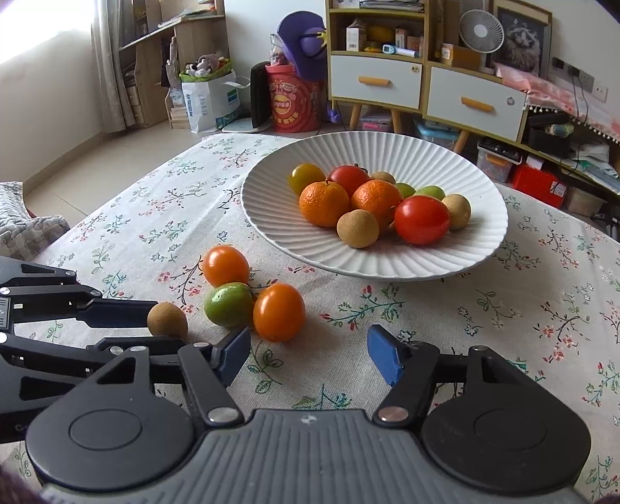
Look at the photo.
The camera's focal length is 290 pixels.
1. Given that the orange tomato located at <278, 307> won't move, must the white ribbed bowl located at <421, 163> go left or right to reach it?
Left.
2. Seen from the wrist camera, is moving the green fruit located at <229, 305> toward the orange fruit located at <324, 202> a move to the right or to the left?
Right.
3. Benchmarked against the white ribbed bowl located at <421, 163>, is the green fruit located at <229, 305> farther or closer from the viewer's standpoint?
Closer.
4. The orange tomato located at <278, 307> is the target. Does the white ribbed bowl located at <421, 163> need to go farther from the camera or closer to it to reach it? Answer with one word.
Closer.
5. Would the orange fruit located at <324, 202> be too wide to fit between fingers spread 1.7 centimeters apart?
Yes.
